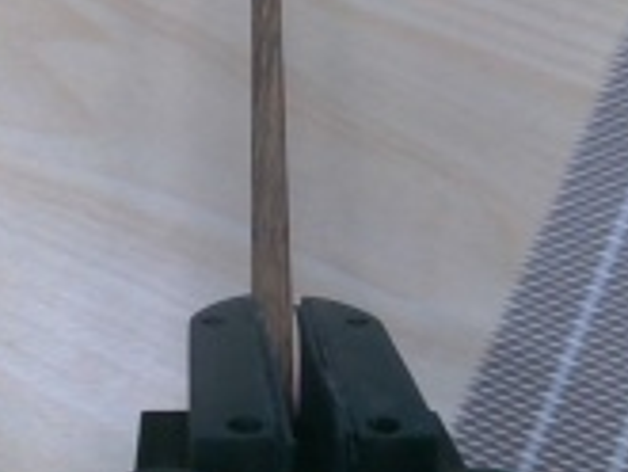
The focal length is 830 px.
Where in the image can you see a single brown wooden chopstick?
[272,89]

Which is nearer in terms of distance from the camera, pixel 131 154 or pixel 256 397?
pixel 256 397

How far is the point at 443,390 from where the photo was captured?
142 mm

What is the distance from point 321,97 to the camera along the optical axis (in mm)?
174

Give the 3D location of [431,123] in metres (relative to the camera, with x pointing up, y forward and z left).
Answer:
(0.022, 0.172, -0.023)

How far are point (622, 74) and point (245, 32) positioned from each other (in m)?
0.077

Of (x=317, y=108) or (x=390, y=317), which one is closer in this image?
(x=390, y=317)

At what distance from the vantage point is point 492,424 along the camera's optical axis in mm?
139

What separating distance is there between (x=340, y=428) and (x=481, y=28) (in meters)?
0.128

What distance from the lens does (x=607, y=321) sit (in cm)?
15.0

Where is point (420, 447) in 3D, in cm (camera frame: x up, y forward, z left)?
(-1.9, 7.5, -0.9)

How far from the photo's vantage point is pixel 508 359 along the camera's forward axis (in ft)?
0.477

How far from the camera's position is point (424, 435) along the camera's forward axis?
2.94 inches

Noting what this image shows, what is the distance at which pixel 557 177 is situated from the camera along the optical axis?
0.545 ft

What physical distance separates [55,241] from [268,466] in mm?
92

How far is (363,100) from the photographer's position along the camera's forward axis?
17.3 cm

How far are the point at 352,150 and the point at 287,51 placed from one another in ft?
0.094

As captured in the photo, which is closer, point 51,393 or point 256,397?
point 256,397
